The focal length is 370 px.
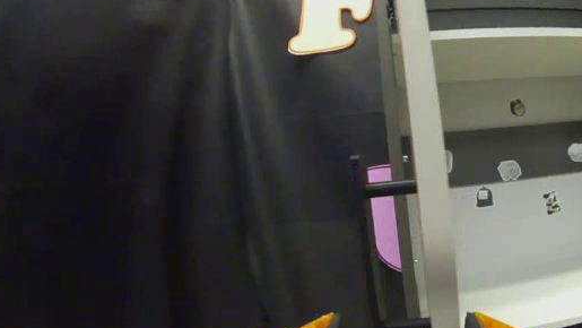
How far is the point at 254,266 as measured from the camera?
89.1 cm

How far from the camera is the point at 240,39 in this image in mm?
907

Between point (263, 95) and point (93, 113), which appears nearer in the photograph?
point (93, 113)

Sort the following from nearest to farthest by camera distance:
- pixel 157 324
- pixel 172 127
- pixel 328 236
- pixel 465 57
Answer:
pixel 465 57
pixel 157 324
pixel 172 127
pixel 328 236

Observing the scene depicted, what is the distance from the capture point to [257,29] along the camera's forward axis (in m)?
0.893

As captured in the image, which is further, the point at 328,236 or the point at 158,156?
the point at 328,236

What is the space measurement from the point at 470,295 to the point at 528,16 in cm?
63.7

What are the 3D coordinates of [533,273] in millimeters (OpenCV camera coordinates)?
(448, 248, 548)

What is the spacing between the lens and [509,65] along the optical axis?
477mm

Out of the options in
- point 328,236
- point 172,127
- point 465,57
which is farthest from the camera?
point 328,236

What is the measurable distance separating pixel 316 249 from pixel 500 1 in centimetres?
73.8

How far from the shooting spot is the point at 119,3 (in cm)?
51.2

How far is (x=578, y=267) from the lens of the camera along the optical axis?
497mm

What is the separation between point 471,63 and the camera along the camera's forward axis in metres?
0.473

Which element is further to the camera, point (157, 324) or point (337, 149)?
point (337, 149)

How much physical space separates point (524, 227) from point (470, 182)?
15.7 cm

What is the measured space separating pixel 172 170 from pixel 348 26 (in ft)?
1.759

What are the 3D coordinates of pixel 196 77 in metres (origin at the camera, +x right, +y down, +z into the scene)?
(-0.220, -0.210, 0.769)

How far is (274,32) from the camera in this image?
34.47 inches

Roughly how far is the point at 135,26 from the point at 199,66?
23.2 cm

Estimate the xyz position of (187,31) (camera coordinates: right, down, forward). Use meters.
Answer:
(-0.248, -0.320, 0.733)

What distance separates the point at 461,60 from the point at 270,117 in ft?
1.660

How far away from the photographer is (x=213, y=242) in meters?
0.768
